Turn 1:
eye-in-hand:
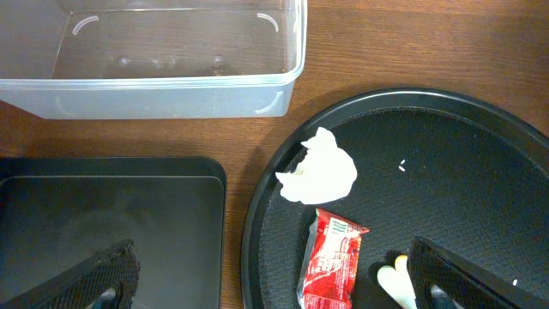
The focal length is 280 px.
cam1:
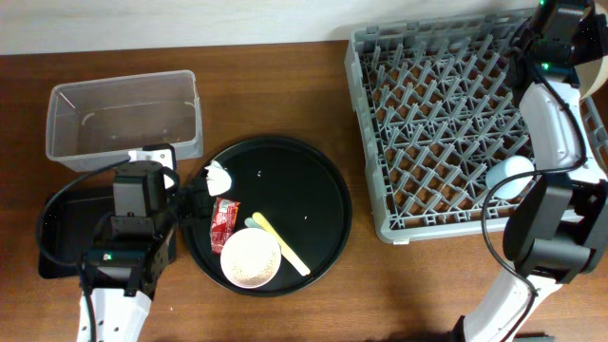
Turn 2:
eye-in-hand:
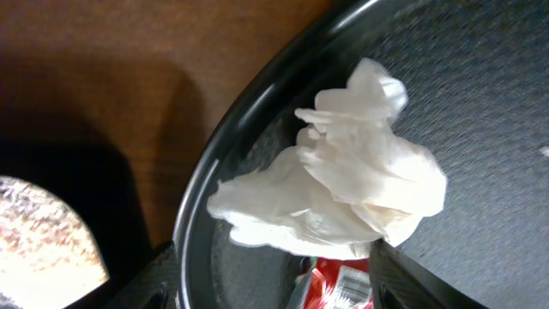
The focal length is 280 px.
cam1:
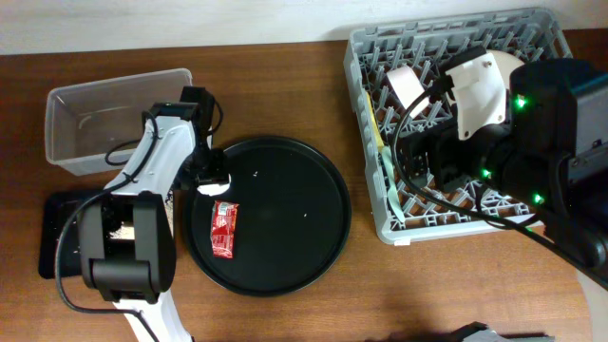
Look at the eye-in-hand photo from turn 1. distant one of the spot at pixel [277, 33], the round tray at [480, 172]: spot at pixel [277, 33]
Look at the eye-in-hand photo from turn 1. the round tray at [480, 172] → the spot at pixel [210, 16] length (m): 0.381
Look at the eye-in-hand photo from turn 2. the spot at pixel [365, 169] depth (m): 0.093
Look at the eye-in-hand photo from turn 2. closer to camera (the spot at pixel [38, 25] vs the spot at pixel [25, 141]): spot at pixel [38, 25]
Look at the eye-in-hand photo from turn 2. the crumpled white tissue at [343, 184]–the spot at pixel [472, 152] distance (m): 0.065
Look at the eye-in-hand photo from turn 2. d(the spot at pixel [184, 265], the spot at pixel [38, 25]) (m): 0.125
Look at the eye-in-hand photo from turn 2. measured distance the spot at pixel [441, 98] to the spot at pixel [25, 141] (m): 0.196
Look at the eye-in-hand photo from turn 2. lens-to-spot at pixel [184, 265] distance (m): 0.142
